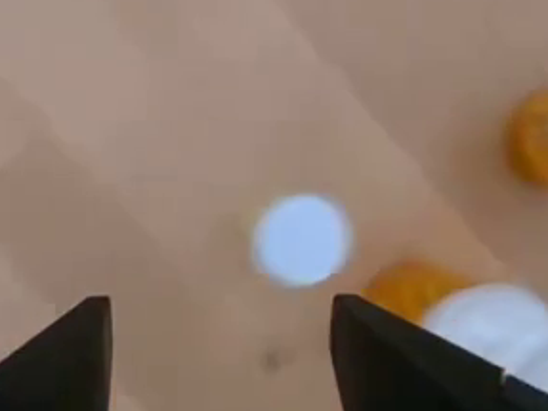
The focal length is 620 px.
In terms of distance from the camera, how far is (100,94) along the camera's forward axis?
0.230 meters

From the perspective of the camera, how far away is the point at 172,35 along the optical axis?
232 mm

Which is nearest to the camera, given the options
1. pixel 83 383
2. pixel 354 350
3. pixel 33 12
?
pixel 83 383

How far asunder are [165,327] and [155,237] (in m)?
0.036

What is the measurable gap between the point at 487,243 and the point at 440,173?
34mm

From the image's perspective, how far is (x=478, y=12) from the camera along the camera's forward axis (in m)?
0.245

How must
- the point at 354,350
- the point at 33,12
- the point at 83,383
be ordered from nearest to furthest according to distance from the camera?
the point at 83,383 < the point at 354,350 < the point at 33,12

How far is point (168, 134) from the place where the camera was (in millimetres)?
234

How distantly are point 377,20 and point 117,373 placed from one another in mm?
170

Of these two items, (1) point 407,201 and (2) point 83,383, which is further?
(1) point 407,201

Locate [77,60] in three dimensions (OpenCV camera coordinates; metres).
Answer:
(-0.075, -0.056, 0.228)

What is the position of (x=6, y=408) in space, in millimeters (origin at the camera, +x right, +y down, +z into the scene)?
(-28, 21, 61)

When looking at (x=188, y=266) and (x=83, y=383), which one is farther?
(x=188, y=266)

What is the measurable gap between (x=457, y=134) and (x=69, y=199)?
151 millimetres

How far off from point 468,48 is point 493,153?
4.1cm

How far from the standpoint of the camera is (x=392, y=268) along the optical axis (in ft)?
0.816

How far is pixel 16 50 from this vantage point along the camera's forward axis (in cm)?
22.5

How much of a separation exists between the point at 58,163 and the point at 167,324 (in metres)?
0.076

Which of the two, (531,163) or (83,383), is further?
(531,163)

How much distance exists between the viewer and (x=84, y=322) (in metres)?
0.088

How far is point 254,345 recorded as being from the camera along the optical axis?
0.804 ft

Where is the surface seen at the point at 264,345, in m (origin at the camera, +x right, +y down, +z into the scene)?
(-0.005, 0.055, 0.246)

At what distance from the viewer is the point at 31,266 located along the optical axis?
0.762 feet
